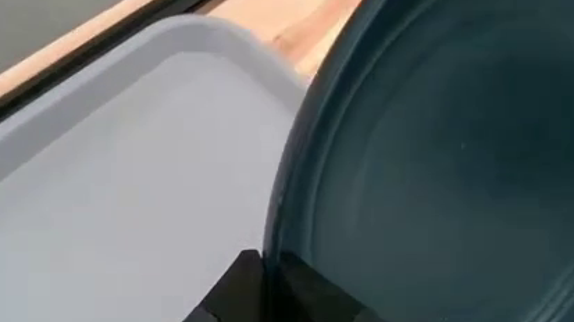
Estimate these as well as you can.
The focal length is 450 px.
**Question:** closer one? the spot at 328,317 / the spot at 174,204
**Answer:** In this photo, of the spot at 328,317 and the spot at 174,204, the one closer to the camera is the spot at 328,317.

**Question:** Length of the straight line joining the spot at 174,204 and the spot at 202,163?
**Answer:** distance from the spot at 174,204 to the spot at 202,163 is roughly 4.0 centimetres

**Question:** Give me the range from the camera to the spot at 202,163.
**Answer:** Looking through the camera, the spot at 202,163 is about 32.6 centimetres away.

